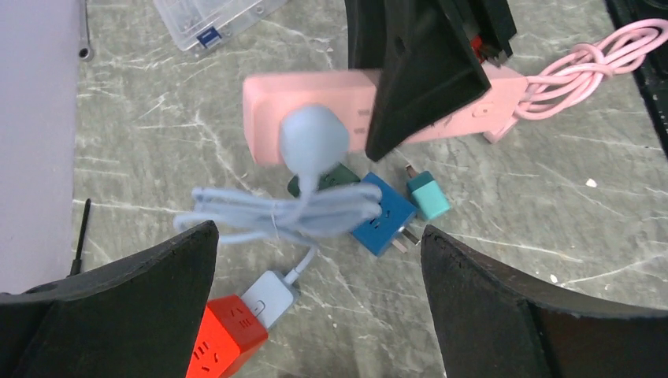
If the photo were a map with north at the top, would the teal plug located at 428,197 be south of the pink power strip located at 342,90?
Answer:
yes
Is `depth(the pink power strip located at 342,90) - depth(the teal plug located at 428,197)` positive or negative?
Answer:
negative
